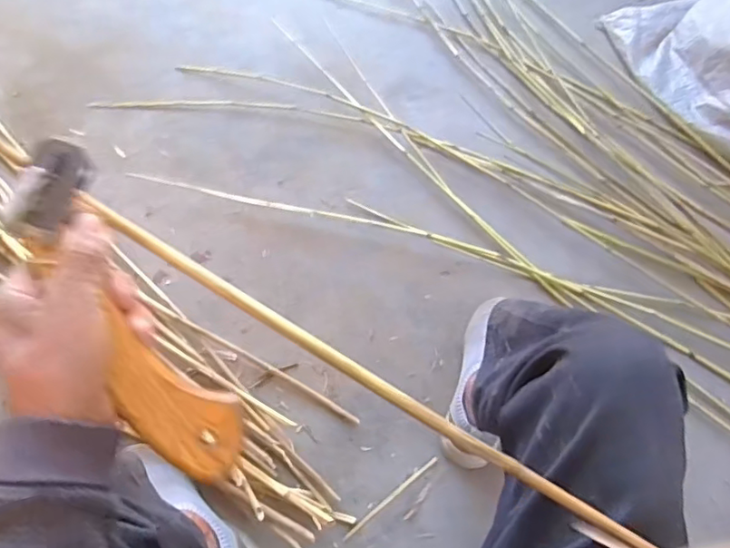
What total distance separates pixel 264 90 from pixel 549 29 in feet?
2.034

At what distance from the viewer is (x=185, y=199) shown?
111.4 cm

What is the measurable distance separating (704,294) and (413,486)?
59.3 centimetres

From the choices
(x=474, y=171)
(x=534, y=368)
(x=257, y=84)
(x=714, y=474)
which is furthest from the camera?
(x=257, y=84)

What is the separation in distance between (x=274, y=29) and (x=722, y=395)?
110.3 cm

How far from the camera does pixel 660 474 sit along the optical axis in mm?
447

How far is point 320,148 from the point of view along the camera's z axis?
1.143m

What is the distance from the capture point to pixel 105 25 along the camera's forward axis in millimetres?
1295

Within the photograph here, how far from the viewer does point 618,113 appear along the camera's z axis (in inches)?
45.54

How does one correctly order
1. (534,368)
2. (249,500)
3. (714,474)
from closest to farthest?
1. (534,368)
2. (249,500)
3. (714,474)

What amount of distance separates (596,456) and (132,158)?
39.79 inches

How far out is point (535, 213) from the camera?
1.068m

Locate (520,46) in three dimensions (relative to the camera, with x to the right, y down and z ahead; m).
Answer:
(0.316, -0.459, 1.209)

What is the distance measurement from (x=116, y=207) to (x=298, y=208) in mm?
356

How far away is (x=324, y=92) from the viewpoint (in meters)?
1.175

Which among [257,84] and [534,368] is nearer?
[534,368]

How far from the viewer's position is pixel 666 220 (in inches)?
41.24

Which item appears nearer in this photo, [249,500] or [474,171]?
[249,500]

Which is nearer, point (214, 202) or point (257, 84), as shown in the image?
point (214, 202)

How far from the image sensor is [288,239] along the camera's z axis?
1049 millimetres

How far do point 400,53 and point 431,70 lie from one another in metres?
0.075

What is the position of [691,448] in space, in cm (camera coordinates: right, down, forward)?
(52.4, 28.1, 93.5)

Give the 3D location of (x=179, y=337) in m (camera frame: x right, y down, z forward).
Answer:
(-0.307, 0.106, 0.968)
